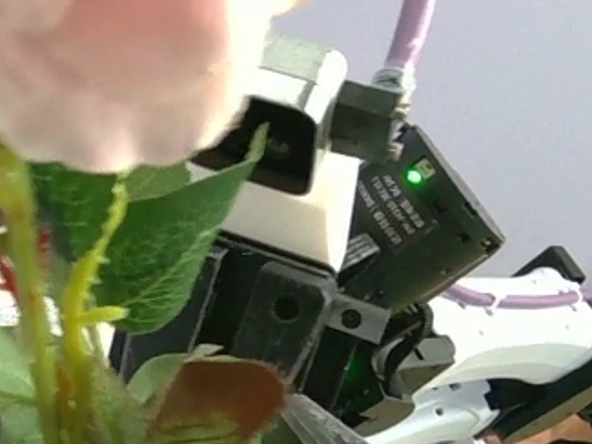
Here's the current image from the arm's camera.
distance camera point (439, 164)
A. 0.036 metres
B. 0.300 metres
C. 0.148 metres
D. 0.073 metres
B
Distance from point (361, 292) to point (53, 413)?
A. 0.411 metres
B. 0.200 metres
B
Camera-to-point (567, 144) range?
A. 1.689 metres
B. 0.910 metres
B
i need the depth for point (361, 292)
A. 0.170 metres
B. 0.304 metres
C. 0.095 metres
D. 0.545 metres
B
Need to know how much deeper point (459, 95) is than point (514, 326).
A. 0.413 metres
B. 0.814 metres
A
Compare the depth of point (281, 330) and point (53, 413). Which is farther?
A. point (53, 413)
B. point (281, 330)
B
